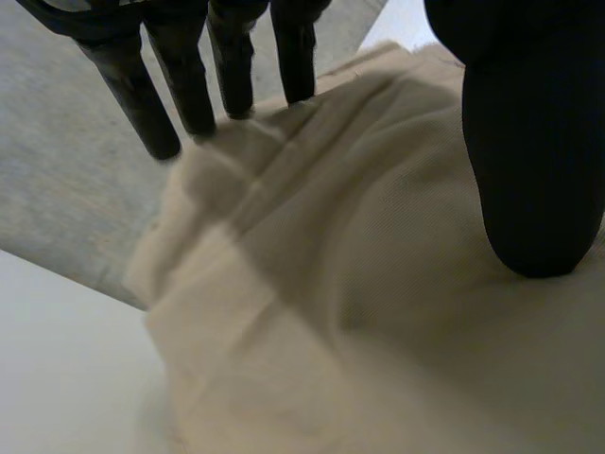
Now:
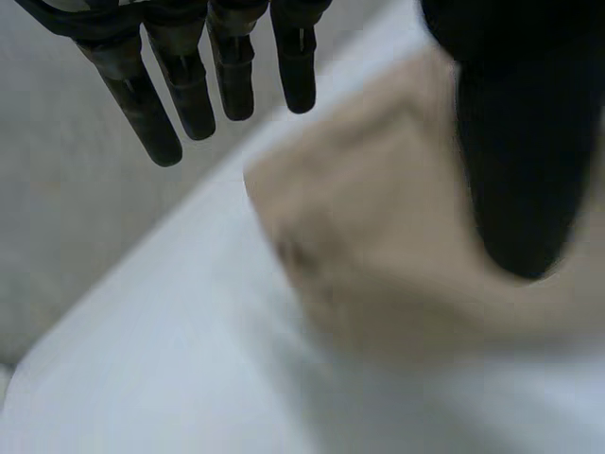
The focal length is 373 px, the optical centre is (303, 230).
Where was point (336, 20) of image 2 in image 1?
out of view
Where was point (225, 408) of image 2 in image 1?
out of view
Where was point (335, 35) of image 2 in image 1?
out of view
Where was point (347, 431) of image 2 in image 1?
out of view
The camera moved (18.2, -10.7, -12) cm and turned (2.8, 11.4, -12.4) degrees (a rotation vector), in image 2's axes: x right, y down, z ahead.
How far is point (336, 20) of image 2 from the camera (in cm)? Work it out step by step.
Match in image 1: out of view, so can't triangulate
Depth ≈ 76.8 cm
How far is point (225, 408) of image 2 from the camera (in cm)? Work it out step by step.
Match in image 1: out of view, so can't triangulate
Depth ≈ 25.7 cm
